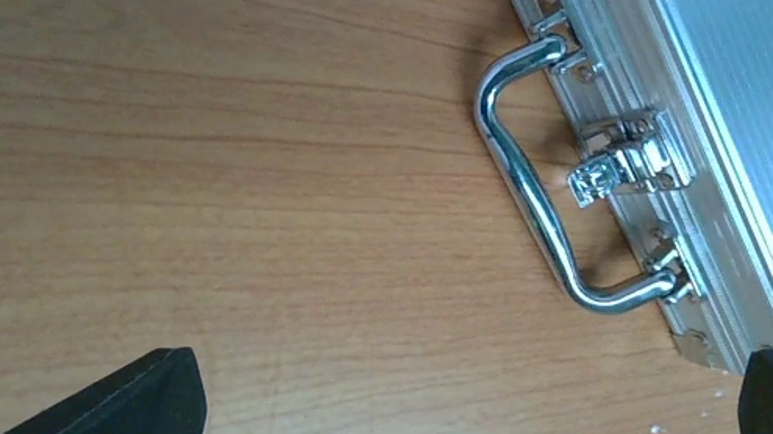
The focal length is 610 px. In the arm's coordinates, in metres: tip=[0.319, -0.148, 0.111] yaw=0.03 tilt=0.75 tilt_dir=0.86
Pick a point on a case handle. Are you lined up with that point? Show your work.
Case handle: at (614, 300)
Going straight down, the gripper lands at: (294, 311)
Offset right in the image ≈ 0.110 m
Offset up in the image ≈ -0.001 m
Image right, in the arm's axes = (cos(yaw), sin(yaw)) = (cos(0.03), sin(0.03)) = (1.000, 0.030)
Image up, in the arm's axes = (-sin(yaw), cos(yaw)) = (-0.030, 1.000)
Move = offset right × image right + offset up × image up = 0.110 × (1.000, 0.030) + (-0.001) × (-0.030, 1.000) = (0.110, 0.002) m
New position = tip + move = (0.319, -0.148) + (0.110, 0.002) = (0.429, -0.146) m
Distance to move = √(0.110² + 0.002²) = 0.110 m
Lined up (within 0.02 m)? 0.110 ≥ 0.02, so no
